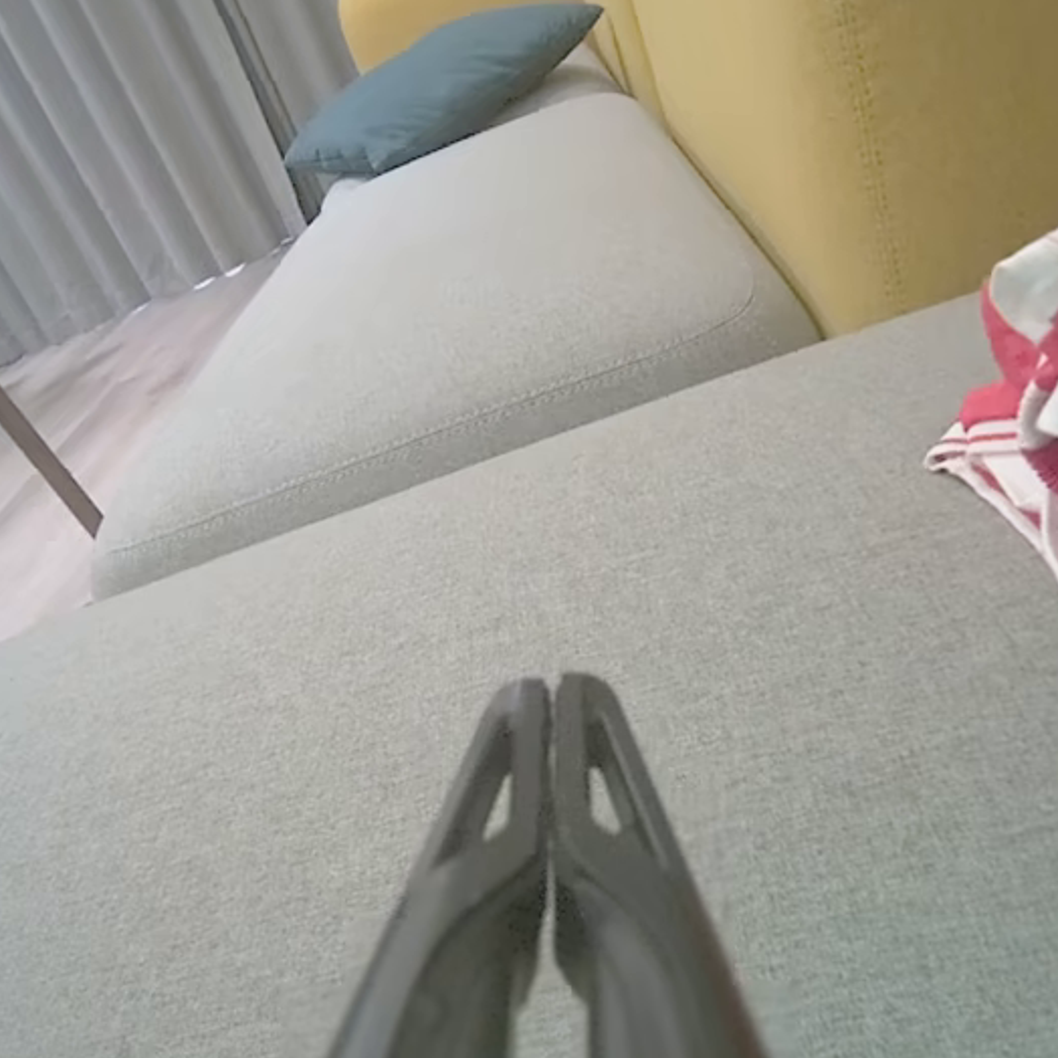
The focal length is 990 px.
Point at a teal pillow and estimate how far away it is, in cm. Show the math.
Location: (481, 61)
Edge pixels: (315, 170), (575, 3)
Span in pixels = √((575 - 315)² + (170 - 3)²) = 309 px
Actual span ≈ 52.4 cm
Distance = focal length · actual span / span in pixels = 990 · 52.4 / 309 = 167.9 cm
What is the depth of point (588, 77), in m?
1.73
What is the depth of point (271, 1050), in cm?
24.0
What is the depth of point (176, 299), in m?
3.69
